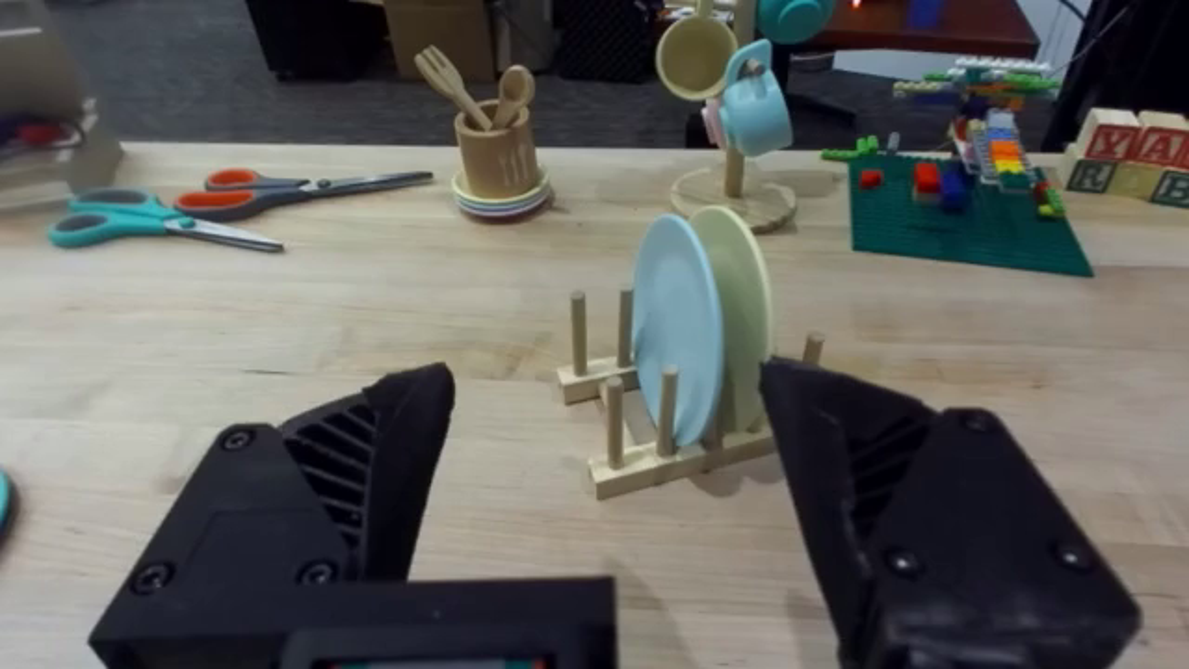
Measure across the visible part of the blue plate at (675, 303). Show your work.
Real span ≈ 10.9 cm
Edges: (678, 216), (678, 443)
Span in pixels = 443 - 216 = 227 px
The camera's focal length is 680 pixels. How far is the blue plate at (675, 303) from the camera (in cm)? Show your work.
Depth = focal length * real span / span in pixels = 680 * 10.9 / 227 = 32.7 cm
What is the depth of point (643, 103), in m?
2.909
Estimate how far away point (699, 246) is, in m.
0.297
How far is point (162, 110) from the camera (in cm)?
296.8
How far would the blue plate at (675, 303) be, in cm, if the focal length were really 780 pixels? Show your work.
Depth = focal length * real span / span in pixels = 780 * 10.9 / 227 = 37.5 cm
